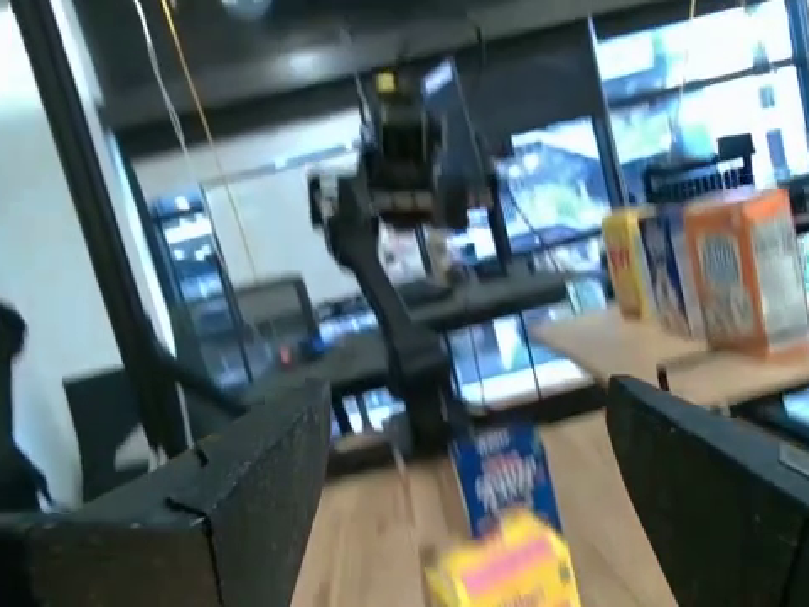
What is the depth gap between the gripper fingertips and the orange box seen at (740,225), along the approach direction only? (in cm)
29.7 cm
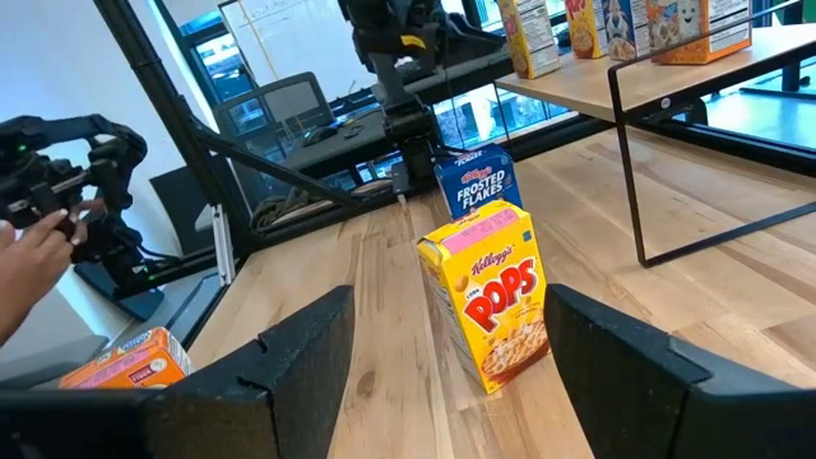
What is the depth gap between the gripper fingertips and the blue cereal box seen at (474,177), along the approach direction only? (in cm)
31.4 cm
